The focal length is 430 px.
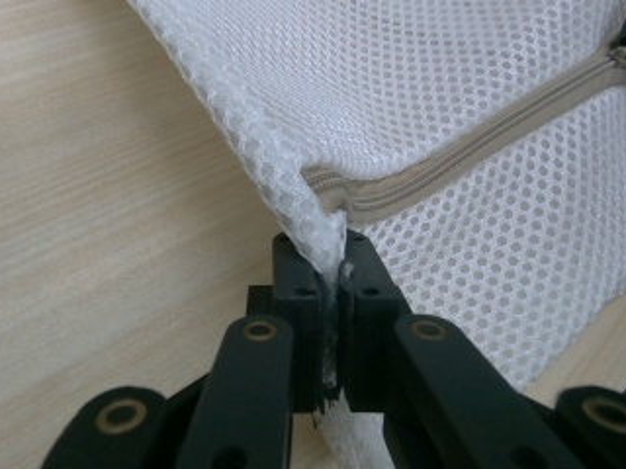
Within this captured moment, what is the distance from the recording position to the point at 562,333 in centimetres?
13.1

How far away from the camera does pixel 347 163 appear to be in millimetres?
125

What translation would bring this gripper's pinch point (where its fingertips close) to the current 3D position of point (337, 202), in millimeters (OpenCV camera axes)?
(5, -16, -2)

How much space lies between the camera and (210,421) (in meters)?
0.052

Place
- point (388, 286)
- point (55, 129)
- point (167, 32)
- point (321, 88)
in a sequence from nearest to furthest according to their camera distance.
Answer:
point (388, 286)
point (167, 32)
point (55, 129)
point (321, 88)

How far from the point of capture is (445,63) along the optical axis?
0.165 metres

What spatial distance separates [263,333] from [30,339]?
7.2 centimetres

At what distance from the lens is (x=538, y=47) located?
0.538 feet

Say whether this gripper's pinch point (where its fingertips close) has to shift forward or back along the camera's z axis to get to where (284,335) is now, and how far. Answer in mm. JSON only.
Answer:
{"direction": "back", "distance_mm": 45}

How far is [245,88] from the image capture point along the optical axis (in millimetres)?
129

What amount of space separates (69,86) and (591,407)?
5.97 inches

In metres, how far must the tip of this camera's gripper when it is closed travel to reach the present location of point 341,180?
0.024

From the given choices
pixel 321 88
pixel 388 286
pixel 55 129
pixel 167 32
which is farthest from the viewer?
pixel 321 88

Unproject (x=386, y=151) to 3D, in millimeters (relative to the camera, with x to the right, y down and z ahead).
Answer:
(24, -27, 141)

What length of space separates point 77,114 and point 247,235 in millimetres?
65

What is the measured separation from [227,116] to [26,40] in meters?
0.089

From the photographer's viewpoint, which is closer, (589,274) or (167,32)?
(167,32)

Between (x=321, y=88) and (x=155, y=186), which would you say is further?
(x=321, y=88)

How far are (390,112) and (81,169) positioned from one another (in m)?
0.105

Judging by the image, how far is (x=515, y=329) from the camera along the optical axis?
0.408 feet

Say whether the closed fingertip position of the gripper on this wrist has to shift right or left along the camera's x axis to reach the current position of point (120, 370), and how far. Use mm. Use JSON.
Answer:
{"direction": "left", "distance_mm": 52}

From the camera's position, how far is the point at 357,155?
0.131 metres

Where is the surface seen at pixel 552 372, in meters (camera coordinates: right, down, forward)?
(0.083, 0.048, 0.152)

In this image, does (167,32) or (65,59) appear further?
(65,59)

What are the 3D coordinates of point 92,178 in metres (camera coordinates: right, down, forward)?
(-0.066, -0.017, 0.122)

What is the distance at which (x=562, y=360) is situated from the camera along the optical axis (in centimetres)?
15.6

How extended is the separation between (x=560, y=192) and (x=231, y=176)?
11.8 cm
